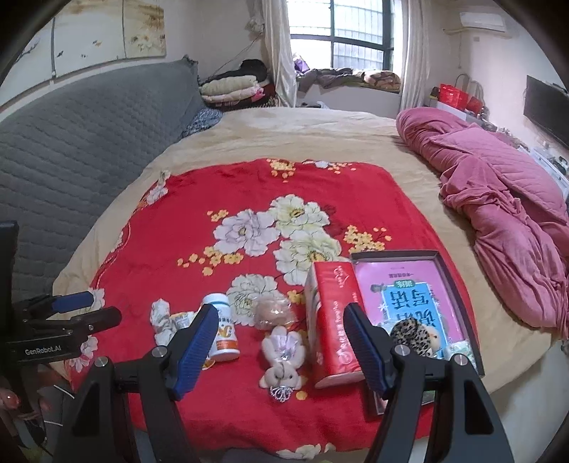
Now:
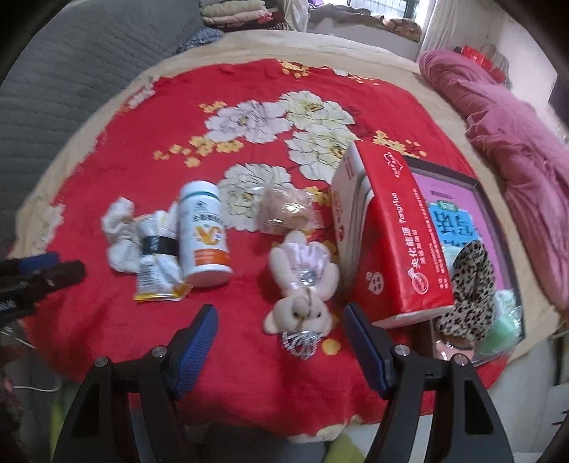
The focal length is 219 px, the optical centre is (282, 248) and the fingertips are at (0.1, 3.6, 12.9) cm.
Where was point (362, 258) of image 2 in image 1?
[316, 343]
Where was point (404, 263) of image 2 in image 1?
[335, 347]
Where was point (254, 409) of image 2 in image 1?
[251, 431]
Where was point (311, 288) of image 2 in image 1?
[287, 361]
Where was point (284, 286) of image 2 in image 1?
[271, 360]
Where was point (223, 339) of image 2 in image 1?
[234, 391]
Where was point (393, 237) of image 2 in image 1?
[330, 332]
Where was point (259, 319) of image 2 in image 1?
[257, 380]
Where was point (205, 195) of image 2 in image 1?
[219, 304]
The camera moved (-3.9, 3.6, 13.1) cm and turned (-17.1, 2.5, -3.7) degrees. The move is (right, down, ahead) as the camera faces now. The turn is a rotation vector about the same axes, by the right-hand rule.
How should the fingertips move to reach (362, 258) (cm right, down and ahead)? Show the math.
Same point in image 1: (316, 343)
Lens distortion: small
Without the rotation = (316, 343) rotated by (17.1, -2.5, 3.7) degrees = (300, 274)
Shift in x = 300 - 362 = -62 px
Pixels from centre = 300 - 282 = 18 px
Depth = (focal length × move right - pixels from centre × move ahead) / shift = (219 × (-3.9) - 18 × 13.1) / (-62) = (-854.1 - 235.8) / (-62) = -1089.9 / (-62) = 17.6 cm
Right of the camera ≈ 6.8 cm
Down from the camera ≈ 0.8 cm
From the fingertips = (right, down, depth) - fingertips = (6.8, 0.8, 17.6) - (0.1, 3.6, 12.9) = (6.7, -2.8, 4.7) cm
If I closed now, would that point be between the fingertips? no
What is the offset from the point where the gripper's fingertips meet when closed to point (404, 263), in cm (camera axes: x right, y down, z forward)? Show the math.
Same point in image 1: (335, 347)
Lens distortion: too large to triangulate
Depth by eye ≈ 13.9 cm
Right of the camera ≈ 8.7 cm
Down from the camera ≈ 1.0 cm
From the fingertips = (right, down, depth) - fingertips = (8.7, 1.0, 13.9) - (0.1, 3.6, 12.9) = (8.6, -2.6, 1.0) cm
If I closed now, would that point be between the fingertips? no
